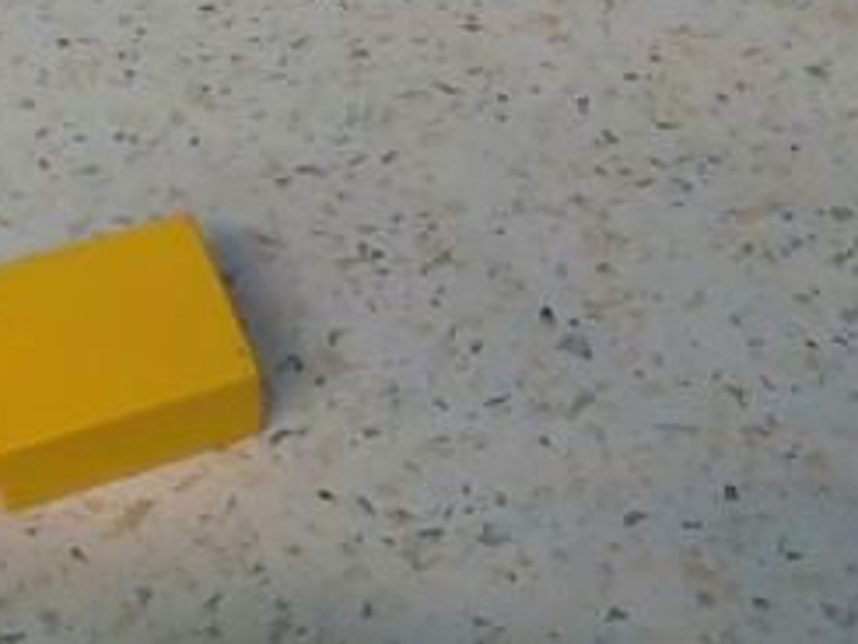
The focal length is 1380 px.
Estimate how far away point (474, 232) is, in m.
0.225
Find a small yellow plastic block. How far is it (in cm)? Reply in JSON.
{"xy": [103, 365], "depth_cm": 18.7}
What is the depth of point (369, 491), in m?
0.194
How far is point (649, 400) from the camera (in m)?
0.205
